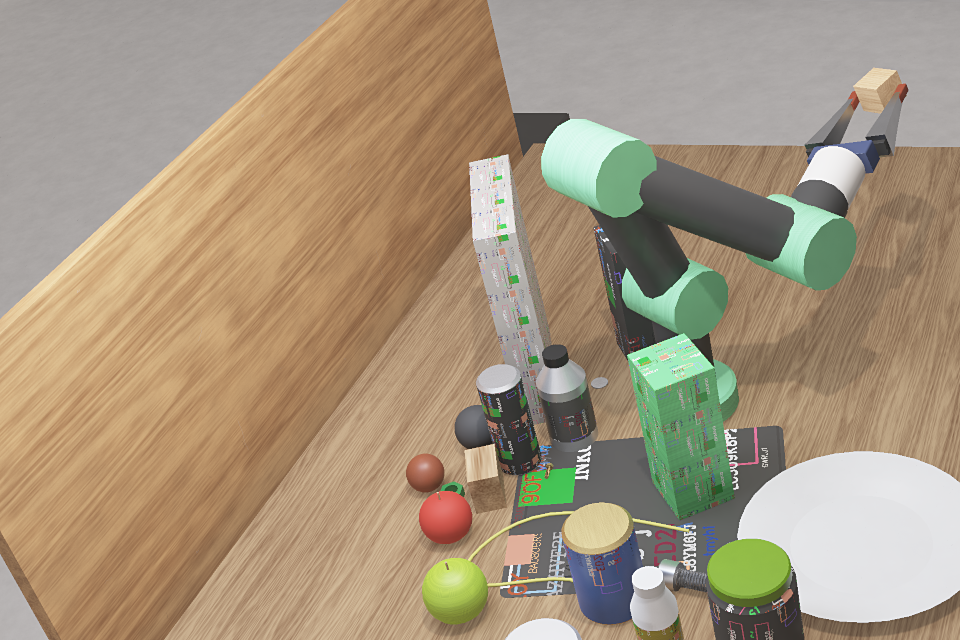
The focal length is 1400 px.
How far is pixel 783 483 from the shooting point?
5.034ft

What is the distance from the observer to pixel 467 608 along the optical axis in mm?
1459

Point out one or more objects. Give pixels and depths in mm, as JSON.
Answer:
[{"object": "jar", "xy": [753, 592], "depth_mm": 1279}, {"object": "box", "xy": [682, 425], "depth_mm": 1480}]

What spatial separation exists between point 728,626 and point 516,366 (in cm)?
48.7

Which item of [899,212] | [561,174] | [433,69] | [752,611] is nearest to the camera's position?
[752,611]

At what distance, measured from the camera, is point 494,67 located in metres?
2.29

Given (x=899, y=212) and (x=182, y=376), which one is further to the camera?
(x=899, y=212)

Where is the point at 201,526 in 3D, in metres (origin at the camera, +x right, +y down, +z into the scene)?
(-0.334, 0.248, 1.673)

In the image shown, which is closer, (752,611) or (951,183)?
(752,611)

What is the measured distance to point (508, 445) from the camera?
64.54 inches

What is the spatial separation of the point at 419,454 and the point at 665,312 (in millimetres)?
346

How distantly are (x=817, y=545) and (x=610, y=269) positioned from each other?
439mm

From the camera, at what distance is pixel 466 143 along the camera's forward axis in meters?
2.22

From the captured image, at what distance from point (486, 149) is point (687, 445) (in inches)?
35.98

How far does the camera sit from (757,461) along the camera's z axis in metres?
1.60

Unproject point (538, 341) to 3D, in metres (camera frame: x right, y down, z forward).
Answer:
(0.070, 0.026, 1.673)

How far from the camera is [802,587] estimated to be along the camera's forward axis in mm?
1417

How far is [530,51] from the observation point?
4.51 metres
